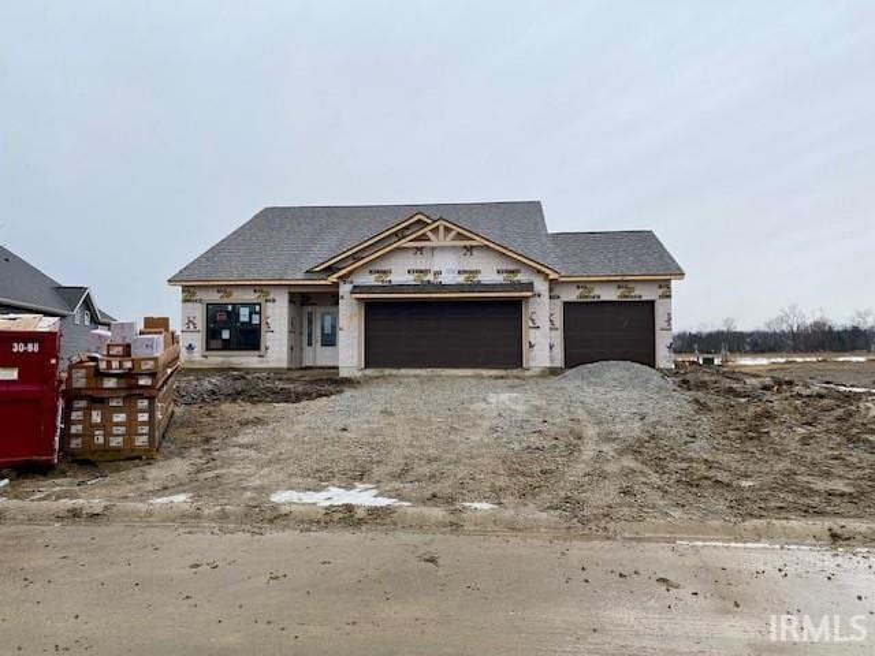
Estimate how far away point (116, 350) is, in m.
7.72
